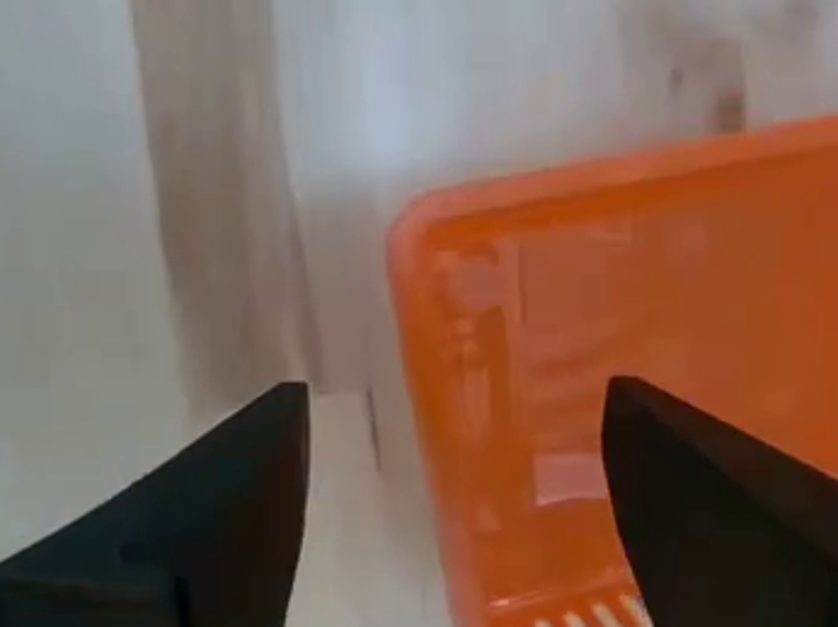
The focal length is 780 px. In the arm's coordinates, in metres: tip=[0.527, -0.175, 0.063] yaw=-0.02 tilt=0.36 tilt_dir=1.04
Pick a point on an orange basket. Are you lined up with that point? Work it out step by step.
Orange basket: at (761, 325)
Spot straight below the gripper: (379, 355)
Gap right in the picture ~ 0.090 m
Gap up in the picture ~ 0.005 m
Picture right, in the arm's axes = (cos(yaw), sin(yaw)) = (cos(-0.02), sin(-0.02)) = (1.000, -0.020)
Picture up, in the arm's axes = (-sin(yaw), cos(yaw)) = (0.020, 1.000)
Move = gap right * picture right + gap up * picture up = 0.090 * (1.000, -0.020) + 0.005 * (0.020, 1.000) = (0.090, 0.003) m
Goal = tip + move = (0.527, -0.175) + (0.090, 0.003) = (0.617, -0.172) m
Distance to move = sqrt(0.090**2 + 0.003**2) = 0.090 m
Lined up (within 0.02 m)? 0.090 >= 0.02, so no
